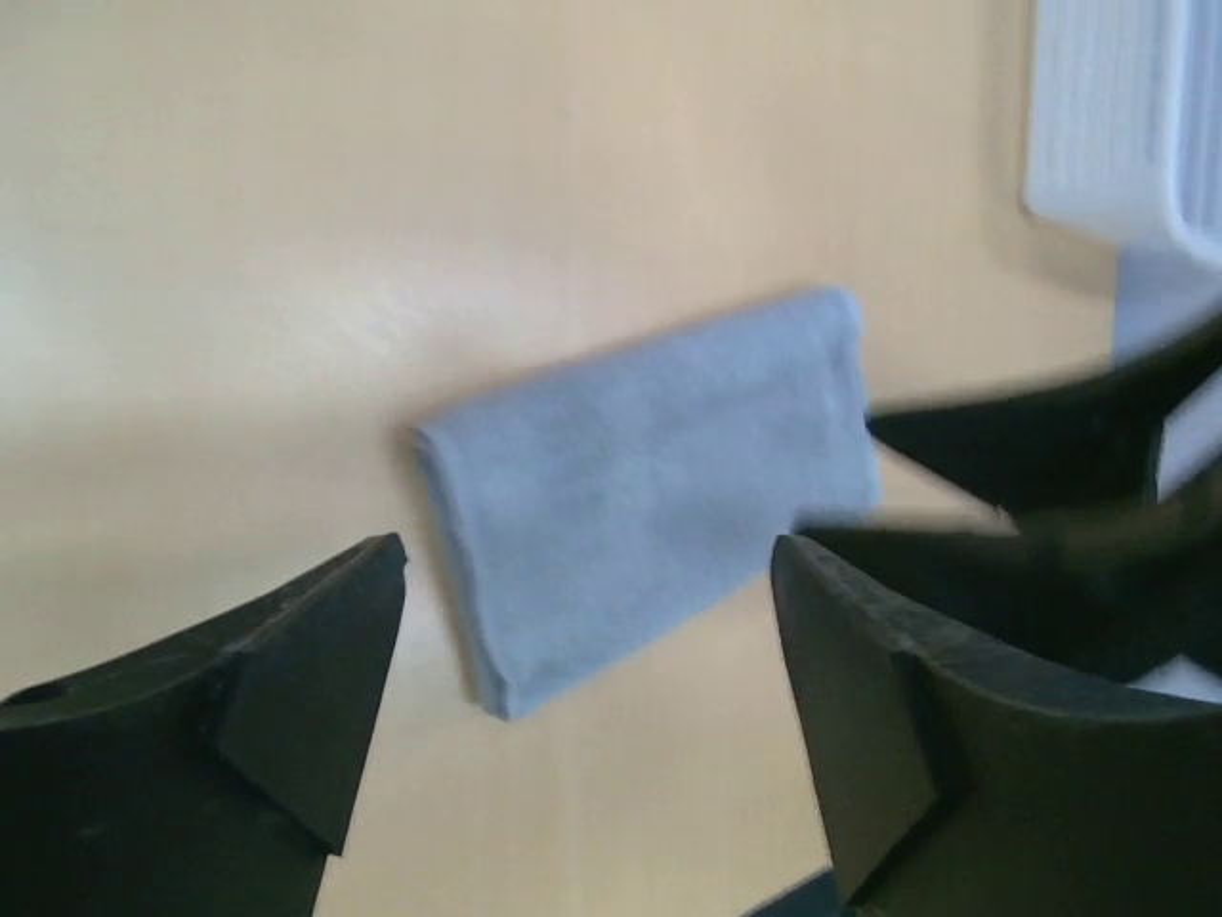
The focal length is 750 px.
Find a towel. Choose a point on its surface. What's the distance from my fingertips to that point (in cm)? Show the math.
Where the fingertips would meet: at (586, 550), depth: about 14.9 cm
Towel: at (650, 490), depth: about 34.4 cm
Ahead = object depth - fingertip depth = 34.4 - 14.9 = 19.5 cm
Right of the fingertips: about 2.1 cm
Down from the fingertips: about -0.7 cm
Straight-line distance = sqrt(ahead^2 + right^2 + down^2) = sqrt(19.5^2 + 2.1^2 + (-0.7)^2) = 19.6 cm
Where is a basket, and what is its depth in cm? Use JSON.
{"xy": [1116, 117], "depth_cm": 47.4}
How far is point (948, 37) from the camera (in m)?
0.482
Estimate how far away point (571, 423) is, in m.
0.316
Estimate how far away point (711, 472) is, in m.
0.367
